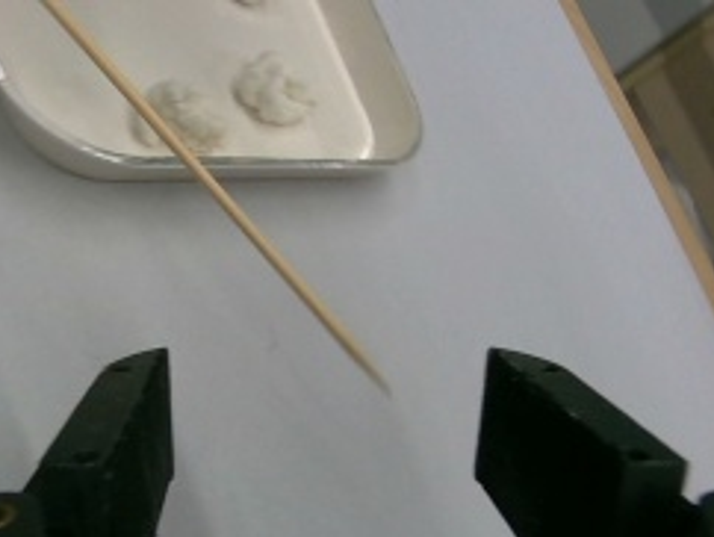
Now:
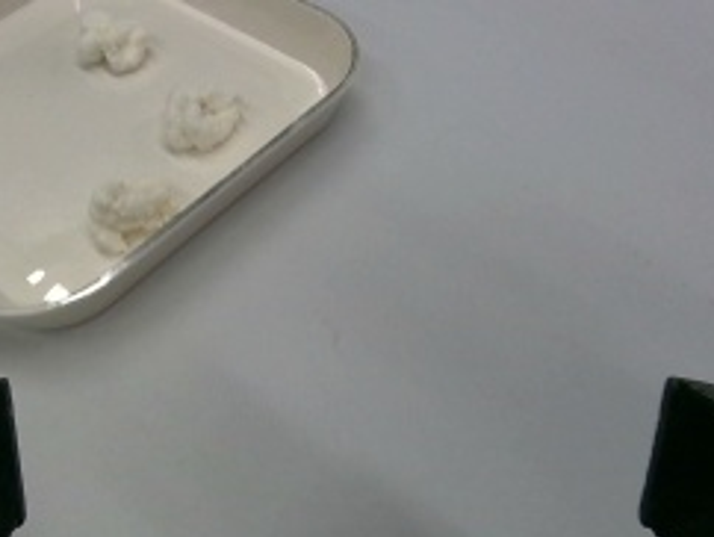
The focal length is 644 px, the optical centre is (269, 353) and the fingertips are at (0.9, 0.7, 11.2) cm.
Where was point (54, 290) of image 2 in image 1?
[71, 127]
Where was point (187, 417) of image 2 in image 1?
[119, 324]
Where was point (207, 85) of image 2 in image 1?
[299, 72]
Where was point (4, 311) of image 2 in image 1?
[24, 105]
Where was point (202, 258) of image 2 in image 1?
[206, 203]
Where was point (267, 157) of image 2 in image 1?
[306, 168]
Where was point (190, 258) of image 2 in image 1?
[197, 196]
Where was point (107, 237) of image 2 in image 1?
[148, 124]
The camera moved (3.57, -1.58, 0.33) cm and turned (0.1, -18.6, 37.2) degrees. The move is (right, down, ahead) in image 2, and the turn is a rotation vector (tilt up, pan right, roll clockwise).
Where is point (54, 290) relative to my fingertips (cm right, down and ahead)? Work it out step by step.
Match in image 1: (71, 127)
Lens distortion: small
Without the rotation = (71, 127) rotated by (-0.1, 18.6, -37.2) degrees = (185, 235)
Shift in x = 185 - 54 = 131 px
Pixels from centre = 185 - 269 = -84 px
Depth = (focal length * move right - pixels from centre * move ahead) / shift = (644 * 3.57 - (-84) * 0.33) / 131 = (2299.08 - (-27.72)) / 131 = 2326.8 / 131 = 17.8 cm
Right of the camera = (x - centre x) * depth / focal length = (54 - 269) * 17.8 / 644 = -5.9 cm
Down from the camera = (y - centre y) * depth / focal length = (290 - 353) * 17.8 / 644 = -1.7 cm
Offset = (right, down, depth) - fingertips = (-5.9, -1.7, 17.8) - (0.9, 0.7, 11.2) = (-6.8, -2.4, 6.6) cm
Is that point where the fingertips would close? no
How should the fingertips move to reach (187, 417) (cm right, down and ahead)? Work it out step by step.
Match in image 1: (119, 324)
Lens distortion: small
Without the rotation = (119, 324) rotated by (-0.1, 18.6, -37.2) degrees = (330, 355)
Shift in x = 330 - 187 = 143 px
Pixels from centre = 330 - 269 = 61 px
Depth = (focal length * move right - pixels from centre * move ahead) / shift = (644 * 3.57 - 61 * 0.33) / 143 = (2299.08 - 20.13) / 143 = 2278.95 / 143 = 15.9 cm
Right of the camera = (x - centre x) * depth / focal length = (187 - 269) * 15.9 / 644 = -2.0 cm
Down from the camera = (y - centre y) * depth / focal length = (417 - 353) * 15.9 / 644 = 1.6 cm
Offset = (right, down, depth) - fingertips = (-2.0, 1.6, 15.9) - (0.9, 0.7, 11.2) = (-2.9, 0.9, 4.7) cm
Is that point where the fingertips would close? no
